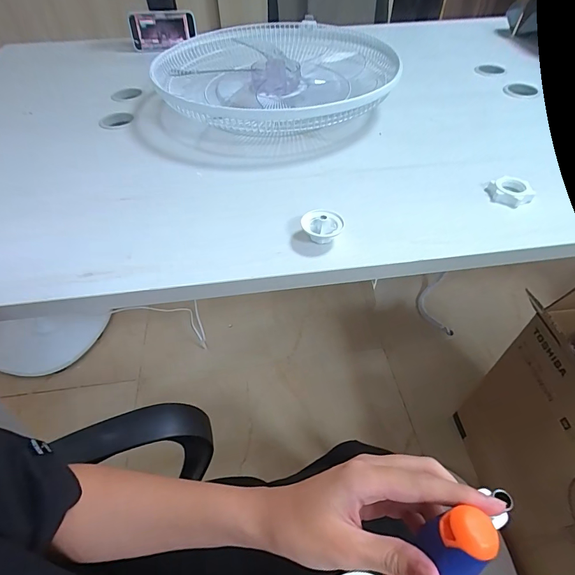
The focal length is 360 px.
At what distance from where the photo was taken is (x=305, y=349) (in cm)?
118.9

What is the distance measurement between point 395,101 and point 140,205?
496 millimetres

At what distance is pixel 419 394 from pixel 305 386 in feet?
1.12

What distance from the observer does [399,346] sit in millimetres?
1194

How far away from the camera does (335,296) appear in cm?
133.3

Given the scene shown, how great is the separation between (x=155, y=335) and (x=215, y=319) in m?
0.21

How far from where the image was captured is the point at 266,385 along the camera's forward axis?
3.709ft

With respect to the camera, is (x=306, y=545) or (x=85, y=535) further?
(x=85, y=535)

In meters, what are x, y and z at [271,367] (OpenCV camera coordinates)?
(-0.050, 0.258, 1.162)

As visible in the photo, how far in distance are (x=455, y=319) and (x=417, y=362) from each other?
22.7 centimetres

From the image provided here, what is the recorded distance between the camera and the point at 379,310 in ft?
4.24

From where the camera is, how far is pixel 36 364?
120.7 cm

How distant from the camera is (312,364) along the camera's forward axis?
116.1 centimetres

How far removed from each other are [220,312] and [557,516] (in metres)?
1.05

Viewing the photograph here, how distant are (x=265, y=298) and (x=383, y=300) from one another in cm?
43.3

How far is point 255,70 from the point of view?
68.4 cm

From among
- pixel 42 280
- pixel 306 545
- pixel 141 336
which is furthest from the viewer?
pixel 141 336

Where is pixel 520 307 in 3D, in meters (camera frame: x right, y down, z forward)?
(0.719, 0.062, 1.112)

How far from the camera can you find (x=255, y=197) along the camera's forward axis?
502 mm

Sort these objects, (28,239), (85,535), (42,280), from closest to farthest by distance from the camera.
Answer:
(85,535), (42,280), (28,239)

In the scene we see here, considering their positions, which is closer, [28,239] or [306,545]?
[306,545]

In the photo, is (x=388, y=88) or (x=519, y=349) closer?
(x=388, y=88)

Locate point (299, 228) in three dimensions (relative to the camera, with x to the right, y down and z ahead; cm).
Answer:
(1.5, -7.4, 45.4)
